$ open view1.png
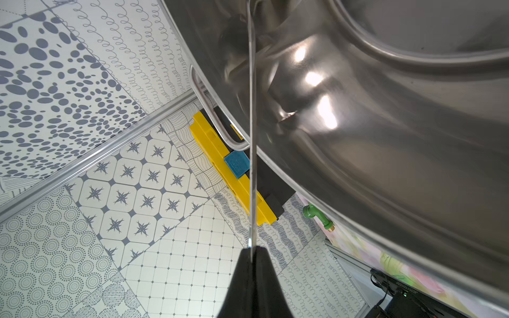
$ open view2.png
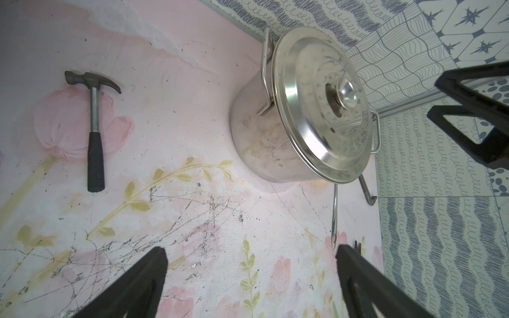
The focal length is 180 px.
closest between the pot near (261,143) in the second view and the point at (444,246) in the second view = pot near (261,143) in the second view
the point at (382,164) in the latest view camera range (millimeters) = 760
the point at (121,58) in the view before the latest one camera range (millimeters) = 383
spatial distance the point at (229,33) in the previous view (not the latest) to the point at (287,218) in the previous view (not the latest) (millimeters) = 651
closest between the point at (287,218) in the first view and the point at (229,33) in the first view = point at (229,33) in the first view
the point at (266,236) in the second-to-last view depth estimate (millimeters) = 669
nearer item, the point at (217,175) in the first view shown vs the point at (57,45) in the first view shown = point at (57,45) in the first view shown
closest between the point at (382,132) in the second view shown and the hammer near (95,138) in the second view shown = hammer near (95,138) in the second view shown
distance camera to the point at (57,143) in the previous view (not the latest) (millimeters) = 461
